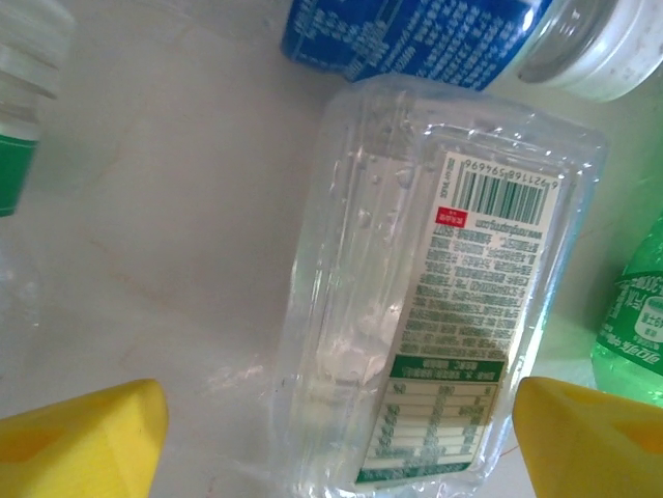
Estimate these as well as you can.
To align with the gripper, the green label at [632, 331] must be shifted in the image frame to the left.
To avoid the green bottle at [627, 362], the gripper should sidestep left.
